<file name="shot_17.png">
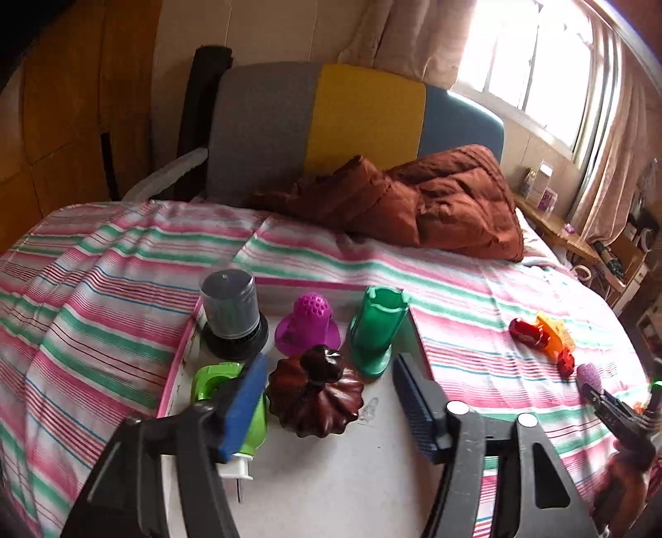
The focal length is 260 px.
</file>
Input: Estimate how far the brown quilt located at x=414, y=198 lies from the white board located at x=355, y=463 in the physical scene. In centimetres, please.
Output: 36.6cm
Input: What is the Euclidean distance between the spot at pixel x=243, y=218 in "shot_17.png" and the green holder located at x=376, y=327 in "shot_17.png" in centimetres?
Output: 27.2cm
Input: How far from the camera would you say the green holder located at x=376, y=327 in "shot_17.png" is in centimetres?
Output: 19.4cm
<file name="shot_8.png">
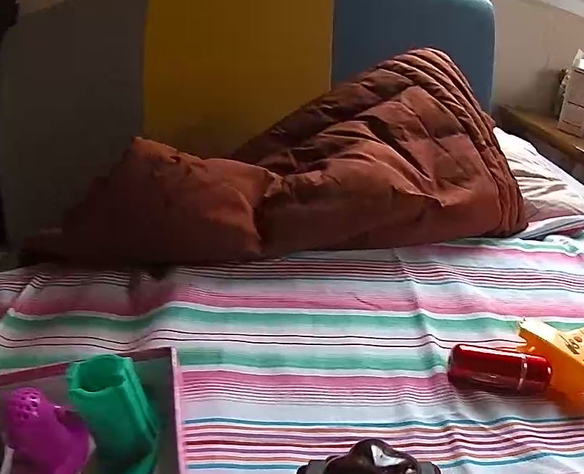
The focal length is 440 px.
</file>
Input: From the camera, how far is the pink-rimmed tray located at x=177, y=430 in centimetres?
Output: 19.1cm
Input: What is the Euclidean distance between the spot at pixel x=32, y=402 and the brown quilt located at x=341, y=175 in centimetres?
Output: 30.8cm
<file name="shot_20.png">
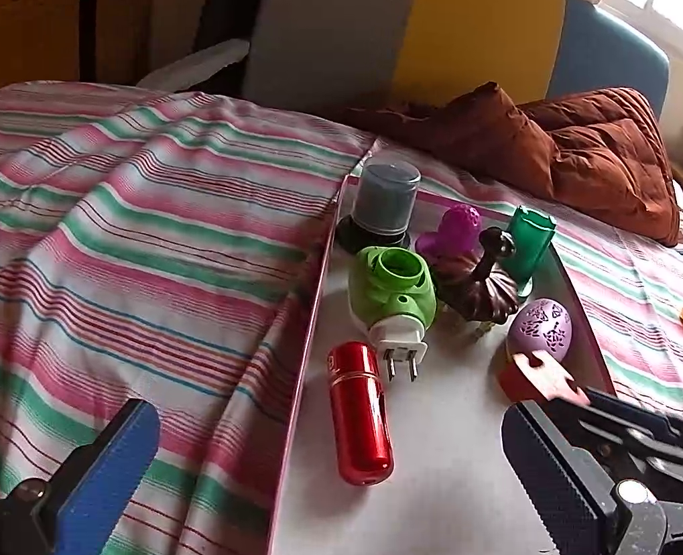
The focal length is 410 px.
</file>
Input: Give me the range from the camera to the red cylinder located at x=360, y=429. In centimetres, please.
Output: 17.5cm
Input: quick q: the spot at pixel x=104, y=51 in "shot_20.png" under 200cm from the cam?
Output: yes
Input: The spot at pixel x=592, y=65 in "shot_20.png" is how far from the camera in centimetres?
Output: 80.9cm
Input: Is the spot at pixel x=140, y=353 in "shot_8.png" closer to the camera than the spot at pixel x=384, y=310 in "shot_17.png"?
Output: no
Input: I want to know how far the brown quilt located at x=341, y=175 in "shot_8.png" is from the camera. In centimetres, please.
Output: 40.0cm
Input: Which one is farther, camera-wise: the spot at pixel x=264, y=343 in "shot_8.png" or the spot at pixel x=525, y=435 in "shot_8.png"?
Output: the spot at pixel x=264, y=343 in "shot_8.png"
